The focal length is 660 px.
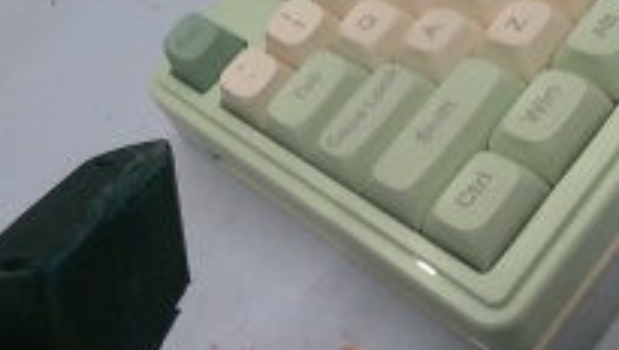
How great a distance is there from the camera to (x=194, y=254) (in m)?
0.20

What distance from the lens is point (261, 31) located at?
0.20 m

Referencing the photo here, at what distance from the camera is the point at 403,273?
5.44 inches

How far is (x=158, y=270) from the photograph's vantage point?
0.319 feet

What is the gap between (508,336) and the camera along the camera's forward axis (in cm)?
12.5

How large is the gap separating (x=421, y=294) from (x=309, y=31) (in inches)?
3.04

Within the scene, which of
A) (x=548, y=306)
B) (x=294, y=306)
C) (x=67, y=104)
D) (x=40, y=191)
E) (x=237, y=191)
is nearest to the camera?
(x=548, y=306)

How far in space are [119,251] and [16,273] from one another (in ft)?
0.05

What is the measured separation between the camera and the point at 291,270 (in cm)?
18.1

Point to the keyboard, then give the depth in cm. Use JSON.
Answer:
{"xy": [460, 28], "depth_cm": 15.5}

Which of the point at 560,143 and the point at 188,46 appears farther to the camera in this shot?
the point at 188,46

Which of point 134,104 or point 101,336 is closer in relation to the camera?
point 101,336

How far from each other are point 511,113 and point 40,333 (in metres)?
0.10

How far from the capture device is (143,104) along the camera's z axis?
0.855 ft

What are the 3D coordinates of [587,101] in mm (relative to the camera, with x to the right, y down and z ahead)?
(57, -15, 130)

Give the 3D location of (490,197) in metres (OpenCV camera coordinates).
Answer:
(0.036, 0.004, 0.128)

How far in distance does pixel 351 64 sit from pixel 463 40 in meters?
0.03

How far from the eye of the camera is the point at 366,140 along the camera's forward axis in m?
0.15
